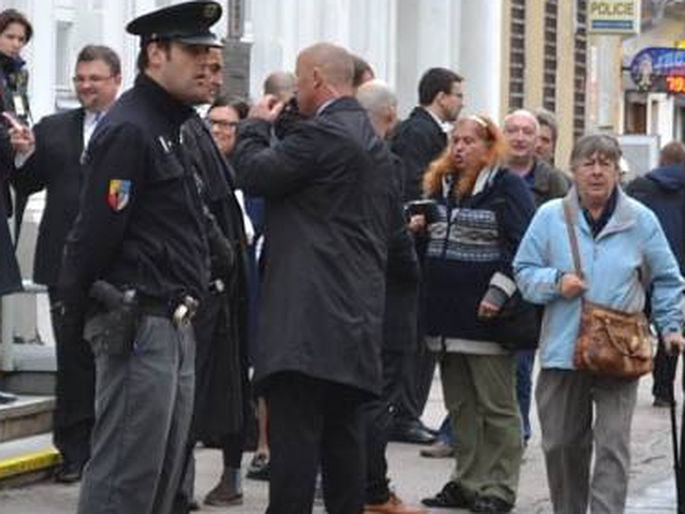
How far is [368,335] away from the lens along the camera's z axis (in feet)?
36.9

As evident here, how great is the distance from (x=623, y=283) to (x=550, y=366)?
466mm

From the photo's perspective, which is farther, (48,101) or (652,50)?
(652,50)

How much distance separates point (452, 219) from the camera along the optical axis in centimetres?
1380

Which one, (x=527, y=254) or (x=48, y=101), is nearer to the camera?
(x=527, y=254)

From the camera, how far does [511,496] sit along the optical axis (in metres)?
13.9

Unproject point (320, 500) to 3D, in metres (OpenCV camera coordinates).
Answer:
(-0.10, 1.16, 14.13)

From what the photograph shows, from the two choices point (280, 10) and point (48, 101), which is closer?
point (48, 101)

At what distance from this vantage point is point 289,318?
1115cm

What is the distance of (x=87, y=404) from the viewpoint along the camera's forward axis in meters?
13.2

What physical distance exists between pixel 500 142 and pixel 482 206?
31cm

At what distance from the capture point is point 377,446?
13.4m

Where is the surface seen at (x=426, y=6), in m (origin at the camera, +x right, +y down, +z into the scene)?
(0.76, -2.24, 26.42)

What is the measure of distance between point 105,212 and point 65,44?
9.72 m

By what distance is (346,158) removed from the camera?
1120cm

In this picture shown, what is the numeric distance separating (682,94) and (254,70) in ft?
44.9

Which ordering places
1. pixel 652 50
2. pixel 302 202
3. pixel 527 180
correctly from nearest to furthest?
pixel 302 202, pixel 527 180, pixel 652 50

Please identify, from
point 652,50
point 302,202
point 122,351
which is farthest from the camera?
point 652,50

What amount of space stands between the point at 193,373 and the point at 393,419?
22.6 feet

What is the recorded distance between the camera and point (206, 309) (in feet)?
35.9

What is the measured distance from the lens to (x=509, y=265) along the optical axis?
541 inches

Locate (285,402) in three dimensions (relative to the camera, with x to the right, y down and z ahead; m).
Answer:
(-0.22, 0.56, 11.26)

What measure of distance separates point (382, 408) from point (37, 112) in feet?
16.8
